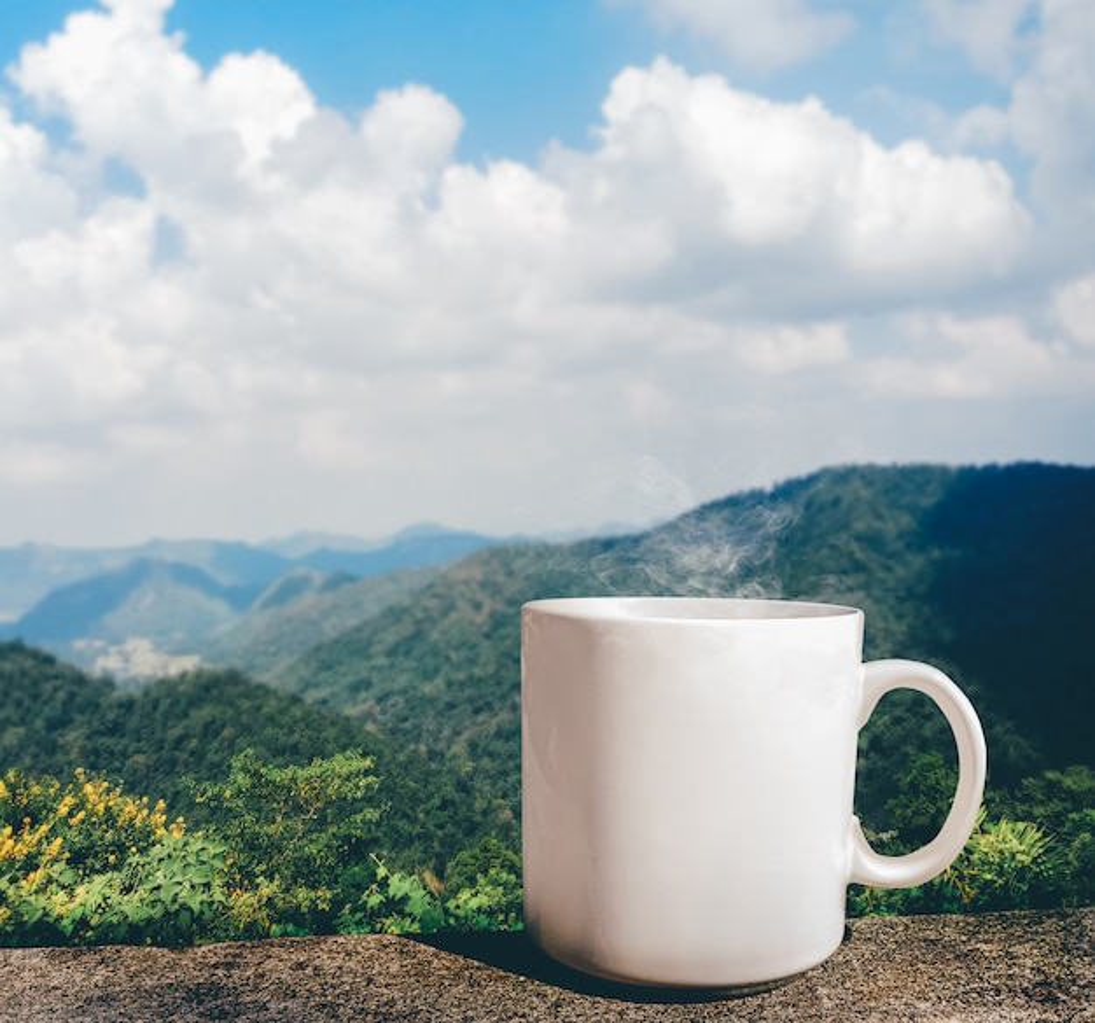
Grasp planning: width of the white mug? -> About 0.106 metres.
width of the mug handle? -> About 0.033 metres.
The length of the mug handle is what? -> About 0.053 metres.
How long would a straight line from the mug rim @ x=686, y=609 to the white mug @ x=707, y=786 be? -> About 0.080 metres.
